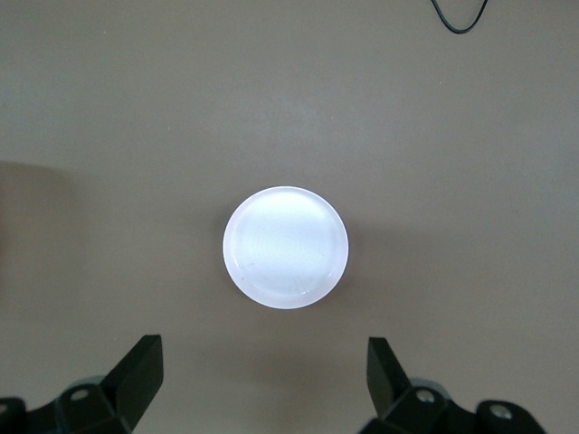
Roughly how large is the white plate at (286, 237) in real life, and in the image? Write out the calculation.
Real size ≈ 18.5 cm
Edge pixels: (223, 247), (347, 247)
Apparent size = 347 − 223 = 124 px
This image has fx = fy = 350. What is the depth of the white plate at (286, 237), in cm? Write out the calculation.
Distance from the camera = focal length × real size ÷ apparent size = 350 × 18.5 ÷ 124 = 52.2 cm
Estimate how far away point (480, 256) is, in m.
0.528
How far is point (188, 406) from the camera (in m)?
0.578
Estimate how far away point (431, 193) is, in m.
0.519
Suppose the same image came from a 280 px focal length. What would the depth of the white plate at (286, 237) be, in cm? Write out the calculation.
Distance from the camera = focal length × real size ÷ apparent size = 280 × 18.5 ÷ 124 = 41.8 cm
